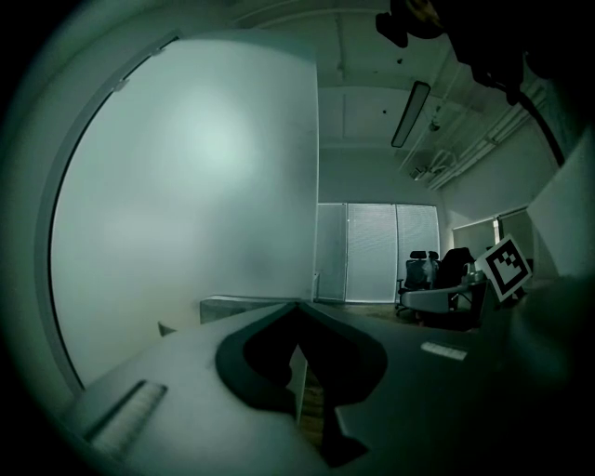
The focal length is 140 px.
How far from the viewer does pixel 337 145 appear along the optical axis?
3.023 meters

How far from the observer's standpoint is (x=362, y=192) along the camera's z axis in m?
3.001

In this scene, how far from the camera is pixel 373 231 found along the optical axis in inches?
113.47

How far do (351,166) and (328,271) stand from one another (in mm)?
2571

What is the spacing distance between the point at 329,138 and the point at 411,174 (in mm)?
2206

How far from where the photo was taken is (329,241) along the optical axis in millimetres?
3061

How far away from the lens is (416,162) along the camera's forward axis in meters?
2.751

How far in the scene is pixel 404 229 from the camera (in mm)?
2728

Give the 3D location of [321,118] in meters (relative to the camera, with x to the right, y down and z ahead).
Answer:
(0.460, -2.282, 2.260)

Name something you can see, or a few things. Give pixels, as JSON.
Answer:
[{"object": "door panel", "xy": [187, 205]}]

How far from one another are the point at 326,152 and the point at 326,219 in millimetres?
1807

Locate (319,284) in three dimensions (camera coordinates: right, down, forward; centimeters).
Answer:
(47.9, 110.6, 298.0)

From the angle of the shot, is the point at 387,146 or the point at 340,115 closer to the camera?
the point at 340,115

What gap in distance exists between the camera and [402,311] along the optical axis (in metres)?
2.021

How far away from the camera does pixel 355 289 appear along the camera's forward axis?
2.772m

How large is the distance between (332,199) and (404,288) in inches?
94.12

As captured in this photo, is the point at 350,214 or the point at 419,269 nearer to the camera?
the point at 419,269
